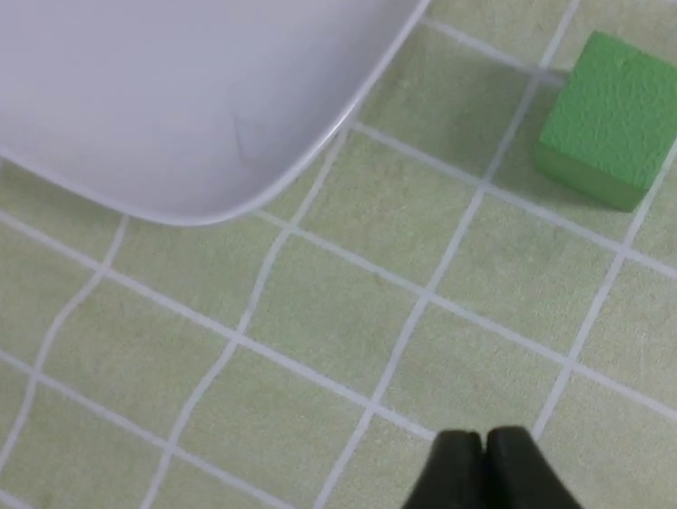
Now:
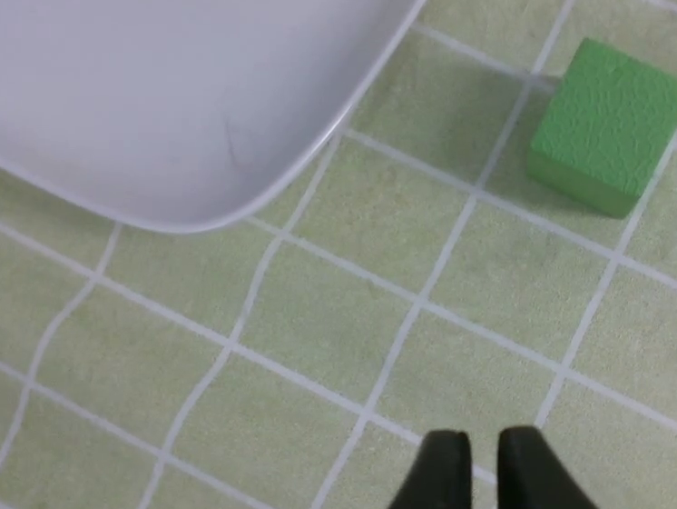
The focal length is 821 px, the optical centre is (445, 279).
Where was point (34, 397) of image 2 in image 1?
[40, 389]
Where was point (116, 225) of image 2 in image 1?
[123, 218]
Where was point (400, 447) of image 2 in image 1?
[406, 440]
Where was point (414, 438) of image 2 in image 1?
[420, 431]
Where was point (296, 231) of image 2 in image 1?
[303, 224]
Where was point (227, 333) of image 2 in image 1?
[234, 325]
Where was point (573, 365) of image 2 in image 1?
[580, 359]
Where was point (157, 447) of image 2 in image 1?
[163, 439]
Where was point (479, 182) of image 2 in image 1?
[486, 175]
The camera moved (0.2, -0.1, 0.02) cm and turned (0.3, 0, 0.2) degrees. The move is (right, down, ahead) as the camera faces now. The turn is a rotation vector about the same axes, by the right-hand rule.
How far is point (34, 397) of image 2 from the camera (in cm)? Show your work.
In image 1: (40, 389)
Lens distortion: small
Corrected for the turn = (40, 389) rotated by (-0.3, 0, -0.2) degrees = (40, 395)
Shift in x = 40 - 34 = 6 px, too small to triangulate
Depth by eye ≈ 26.1 cm
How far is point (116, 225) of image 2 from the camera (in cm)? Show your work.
In image 1: (123, 218)
Lens distortion: small
Corrected for the turn = (123, 218) rotated by (-0.3, 0, -0.2) degrees = (123, 223)
Shift in x = 123 - 116 = 7 px, too small to triangulate
Depth by eye ≈ 26.8 cm
